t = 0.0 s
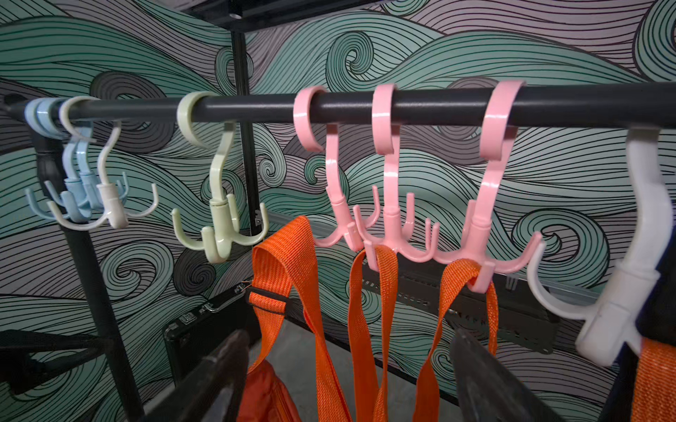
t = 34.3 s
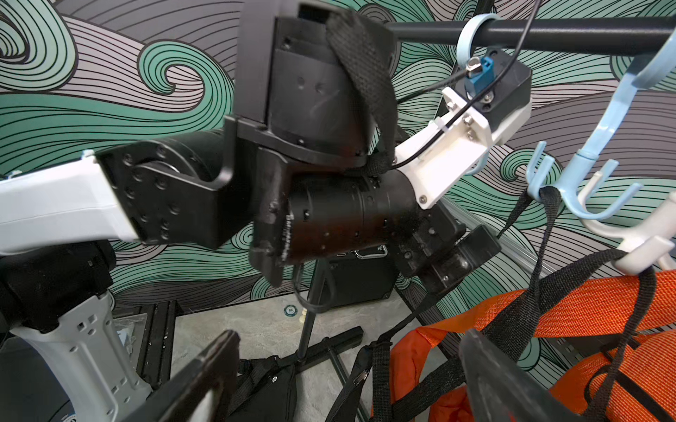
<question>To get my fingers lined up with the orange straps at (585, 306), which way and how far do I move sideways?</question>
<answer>The side-to-side move that centers the gripper on the orange straps at (585, 306) is 19.1cm to the right.</answer>
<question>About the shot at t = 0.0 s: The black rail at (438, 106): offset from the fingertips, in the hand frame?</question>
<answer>For the tool tip to get to the black rail at (438, 106), move it 5.0cm to the right, 7.7cm up and 7.7cm forward.</answer>
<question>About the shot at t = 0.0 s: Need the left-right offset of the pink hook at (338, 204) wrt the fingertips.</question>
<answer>For the fingers to line up with the pink hook at (338, 204), the hand should shift 0.6cm to the left.</answer>
